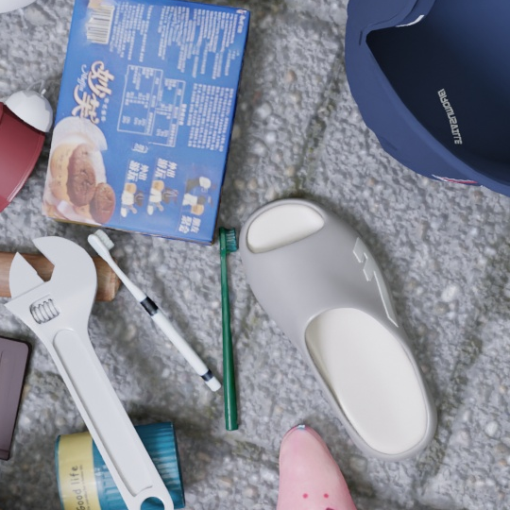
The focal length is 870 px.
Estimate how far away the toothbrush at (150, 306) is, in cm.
79.3
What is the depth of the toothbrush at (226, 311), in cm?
80.6
